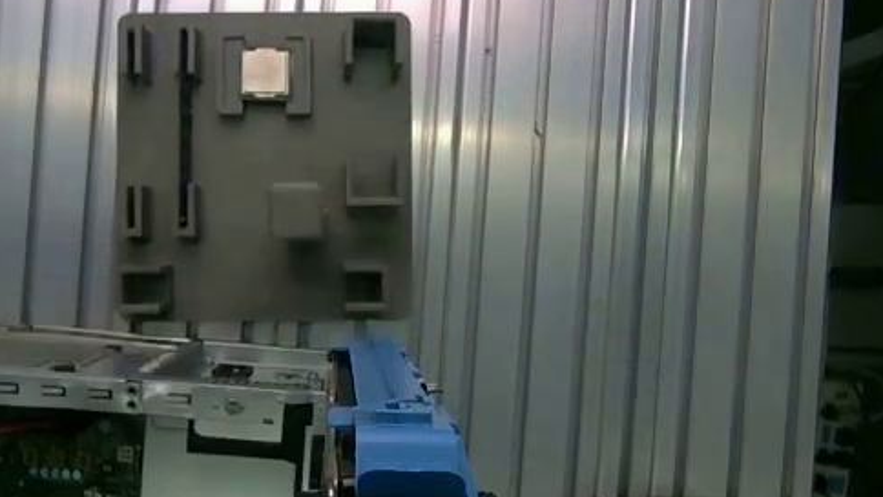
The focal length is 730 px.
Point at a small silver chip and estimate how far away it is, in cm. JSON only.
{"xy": [263, 64], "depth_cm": 49.9}
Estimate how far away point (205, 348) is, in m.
0.505
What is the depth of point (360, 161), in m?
0.509
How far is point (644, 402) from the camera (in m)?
0.520
